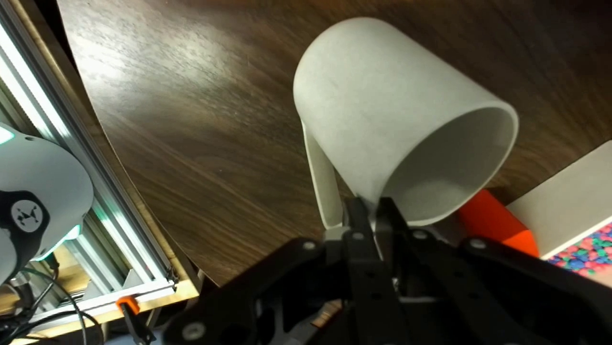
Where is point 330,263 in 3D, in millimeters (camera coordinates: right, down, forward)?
(7, 30, 121)

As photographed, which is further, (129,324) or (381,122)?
(129,324)

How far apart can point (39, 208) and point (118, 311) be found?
29.4 cm

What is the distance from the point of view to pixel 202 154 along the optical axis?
0.869 feet

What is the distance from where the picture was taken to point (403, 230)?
5.22 inches

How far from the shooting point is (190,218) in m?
0.289

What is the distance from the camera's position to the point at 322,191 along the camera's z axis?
8.33 inches

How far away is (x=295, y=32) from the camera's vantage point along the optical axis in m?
0.231

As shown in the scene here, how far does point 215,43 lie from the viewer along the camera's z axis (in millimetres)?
231

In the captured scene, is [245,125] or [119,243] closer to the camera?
[245,125]

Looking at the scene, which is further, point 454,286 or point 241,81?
point 241,81

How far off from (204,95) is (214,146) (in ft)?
0.127

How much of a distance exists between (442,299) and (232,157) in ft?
0.671

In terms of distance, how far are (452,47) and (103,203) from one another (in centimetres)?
49.1

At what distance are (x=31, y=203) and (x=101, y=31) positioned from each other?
10.66 inches

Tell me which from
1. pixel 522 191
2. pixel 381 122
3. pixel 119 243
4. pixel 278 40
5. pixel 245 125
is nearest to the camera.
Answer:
pixel 381 122

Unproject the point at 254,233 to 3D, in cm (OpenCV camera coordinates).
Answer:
(-4.7, 5.1, 30.3)

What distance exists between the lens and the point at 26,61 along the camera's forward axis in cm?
41.3

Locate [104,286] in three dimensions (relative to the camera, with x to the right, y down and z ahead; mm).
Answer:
(-338, 185, 583)

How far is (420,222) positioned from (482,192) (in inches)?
6.01

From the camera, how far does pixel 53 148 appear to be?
447 mm

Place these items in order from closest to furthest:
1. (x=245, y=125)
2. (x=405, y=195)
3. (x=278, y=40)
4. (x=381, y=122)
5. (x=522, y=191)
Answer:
(x=381, y=122)
(x=405, y=195)
(x=278, y=40)
(x=245, y=125)
(x=522, y=191)

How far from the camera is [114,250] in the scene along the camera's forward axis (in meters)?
0.560
